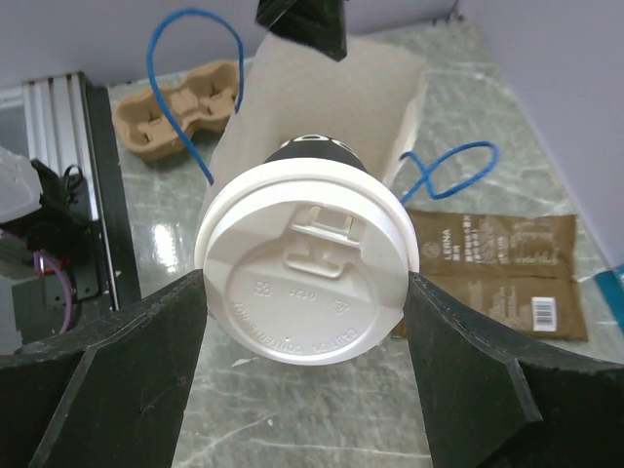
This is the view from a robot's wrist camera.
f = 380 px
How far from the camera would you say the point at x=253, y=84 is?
14.8 in.
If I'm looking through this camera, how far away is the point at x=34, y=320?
20.6 in.
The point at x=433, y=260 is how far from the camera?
22.3 in.
